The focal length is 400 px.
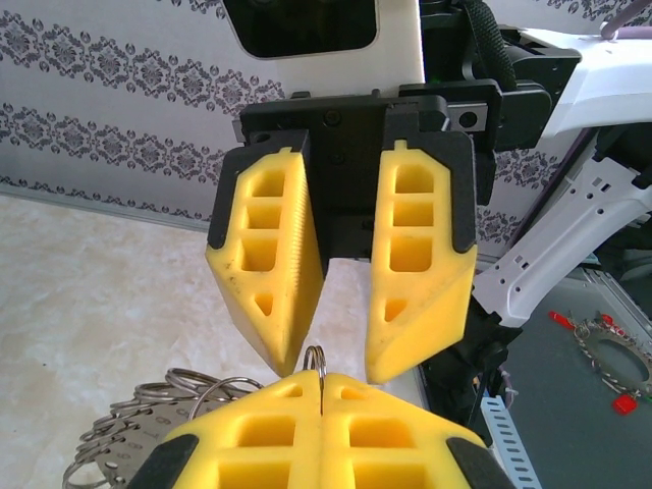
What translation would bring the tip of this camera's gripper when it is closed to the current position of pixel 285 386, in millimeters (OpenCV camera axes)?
(-8, -5, -11)

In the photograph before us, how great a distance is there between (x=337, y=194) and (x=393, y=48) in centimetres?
5.5

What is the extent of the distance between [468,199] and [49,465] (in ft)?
1.42

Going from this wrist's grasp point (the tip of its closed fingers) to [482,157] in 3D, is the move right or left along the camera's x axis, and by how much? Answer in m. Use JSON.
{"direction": "right", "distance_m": 0.061}

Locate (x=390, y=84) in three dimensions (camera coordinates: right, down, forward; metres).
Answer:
(0.026, -0.059, 0.144)

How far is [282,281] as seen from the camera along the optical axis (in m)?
0.11

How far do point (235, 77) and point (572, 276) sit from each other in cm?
80.3

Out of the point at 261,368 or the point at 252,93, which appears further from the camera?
the point at 252,93

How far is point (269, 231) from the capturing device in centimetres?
11.4

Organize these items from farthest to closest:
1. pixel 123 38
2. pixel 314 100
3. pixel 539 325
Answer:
pixel 539 325
pixel 123 38
pixel 314 100

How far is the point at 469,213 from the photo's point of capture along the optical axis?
10.4cm

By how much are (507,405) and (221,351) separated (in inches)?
15.64

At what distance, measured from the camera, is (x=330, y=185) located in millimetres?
156

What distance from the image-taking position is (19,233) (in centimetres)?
55.5

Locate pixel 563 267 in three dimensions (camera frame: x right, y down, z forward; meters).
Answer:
(0.255, 0.020, 0.414)

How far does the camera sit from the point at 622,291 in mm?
887

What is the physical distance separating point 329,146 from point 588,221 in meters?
0.35

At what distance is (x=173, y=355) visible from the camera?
0.48 meters

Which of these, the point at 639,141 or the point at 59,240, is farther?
the point at 59,240

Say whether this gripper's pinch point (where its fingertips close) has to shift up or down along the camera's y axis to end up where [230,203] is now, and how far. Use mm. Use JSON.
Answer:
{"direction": "up", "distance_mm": 48}

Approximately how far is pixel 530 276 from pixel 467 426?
0.21 meters

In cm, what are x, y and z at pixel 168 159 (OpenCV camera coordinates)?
(-25.6, -15.1, 68.0)

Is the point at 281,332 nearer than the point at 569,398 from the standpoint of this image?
Yes

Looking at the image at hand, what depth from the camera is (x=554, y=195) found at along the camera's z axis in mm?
745

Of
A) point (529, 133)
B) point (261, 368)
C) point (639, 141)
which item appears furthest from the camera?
point (261, 368)

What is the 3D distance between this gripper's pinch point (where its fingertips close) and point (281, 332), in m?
0.02

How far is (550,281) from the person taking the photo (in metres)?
0.42
